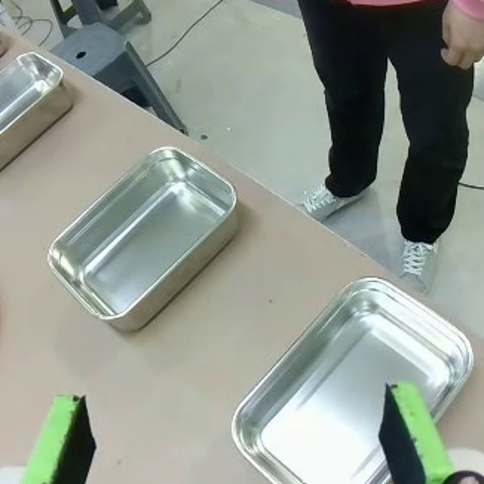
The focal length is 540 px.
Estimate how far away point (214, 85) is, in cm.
200.0
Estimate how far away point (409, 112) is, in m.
1.01
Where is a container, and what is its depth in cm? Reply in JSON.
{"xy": [129, 253], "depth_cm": 57.8}
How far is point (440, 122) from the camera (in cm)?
97.8
